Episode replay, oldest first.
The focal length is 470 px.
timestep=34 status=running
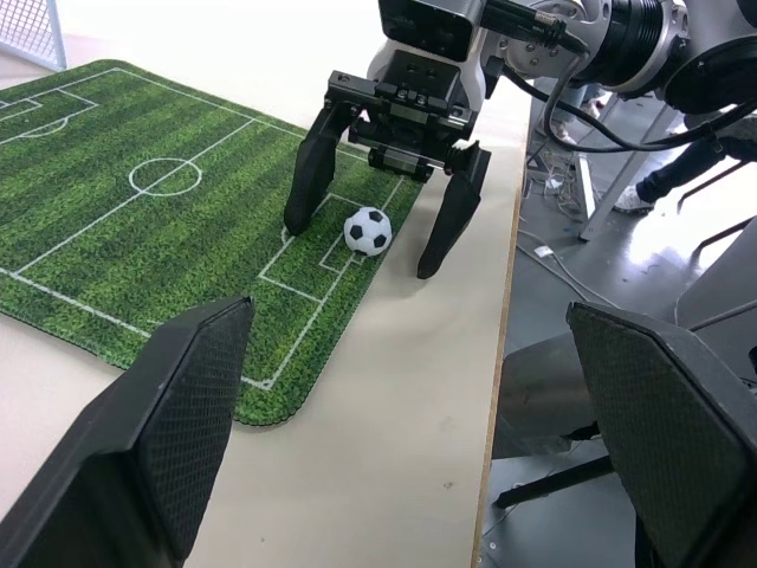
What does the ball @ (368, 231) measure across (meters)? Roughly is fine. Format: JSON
{"result_m": 0.02}
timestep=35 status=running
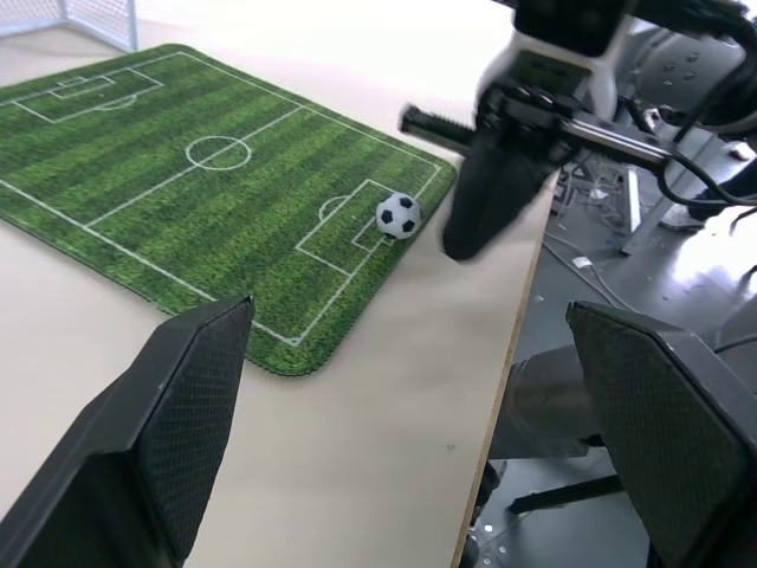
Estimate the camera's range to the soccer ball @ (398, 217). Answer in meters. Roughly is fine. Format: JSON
{"result_m": 0.22}
